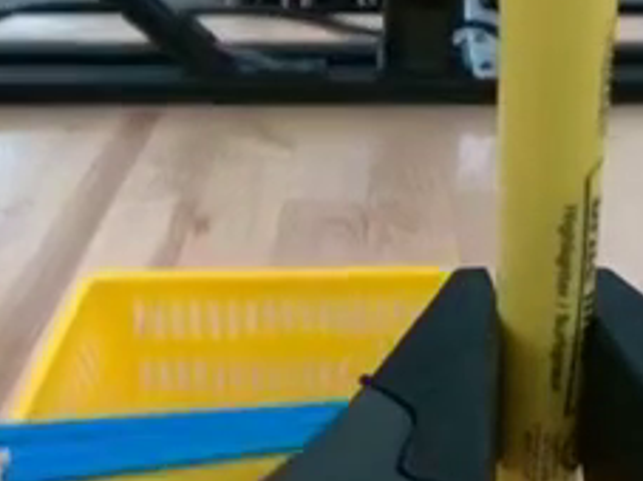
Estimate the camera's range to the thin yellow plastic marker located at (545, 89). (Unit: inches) 3
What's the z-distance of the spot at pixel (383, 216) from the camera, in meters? 0.49
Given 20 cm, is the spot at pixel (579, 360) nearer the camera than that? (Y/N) Y
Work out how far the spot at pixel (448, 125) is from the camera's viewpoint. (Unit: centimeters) 58
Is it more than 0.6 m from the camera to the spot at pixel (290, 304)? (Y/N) N
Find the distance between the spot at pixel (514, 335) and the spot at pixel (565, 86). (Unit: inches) 1
